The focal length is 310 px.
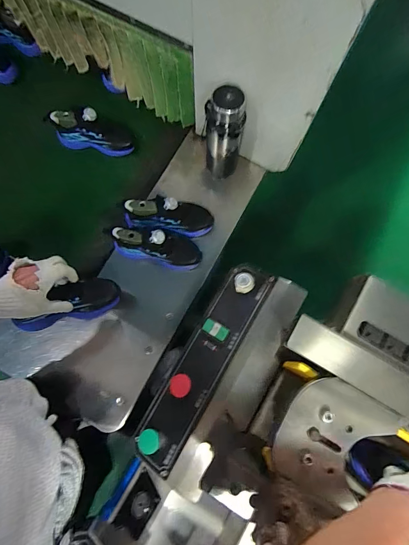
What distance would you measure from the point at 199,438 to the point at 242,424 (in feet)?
0.262

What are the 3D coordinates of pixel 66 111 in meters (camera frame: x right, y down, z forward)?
(-0.339, -0.397, 0.759)

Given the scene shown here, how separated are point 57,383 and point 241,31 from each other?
0.866 meters

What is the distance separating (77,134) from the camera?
0.798m

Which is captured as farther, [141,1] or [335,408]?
[141,1]

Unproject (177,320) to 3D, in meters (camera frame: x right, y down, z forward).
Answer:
(-0.066, 0.117, 0.745)

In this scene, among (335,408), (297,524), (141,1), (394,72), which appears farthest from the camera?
(394,72)

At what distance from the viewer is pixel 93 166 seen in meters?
0.859

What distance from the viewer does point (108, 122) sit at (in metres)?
0.905

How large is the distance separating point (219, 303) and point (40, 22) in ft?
2.748

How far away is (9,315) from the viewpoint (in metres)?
0.533

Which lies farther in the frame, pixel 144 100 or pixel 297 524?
pixel 144 100

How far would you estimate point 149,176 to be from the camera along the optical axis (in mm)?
878

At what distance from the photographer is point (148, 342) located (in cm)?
74.2

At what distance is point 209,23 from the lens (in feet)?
1.908

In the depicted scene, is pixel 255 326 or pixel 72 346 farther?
pixel 72 346

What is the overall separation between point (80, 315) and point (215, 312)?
284 mm

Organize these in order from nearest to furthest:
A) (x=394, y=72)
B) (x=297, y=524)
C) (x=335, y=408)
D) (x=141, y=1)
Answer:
(x=297, y=524)
(x=335, y=408)
(x=141, y=1)
(x=394, y=72)

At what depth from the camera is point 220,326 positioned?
0.587m

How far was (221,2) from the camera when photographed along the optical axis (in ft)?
1.719

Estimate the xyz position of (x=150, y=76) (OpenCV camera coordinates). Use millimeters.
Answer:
(-133, -481, 755)

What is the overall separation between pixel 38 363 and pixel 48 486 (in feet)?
1.102

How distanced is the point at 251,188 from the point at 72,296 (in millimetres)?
574
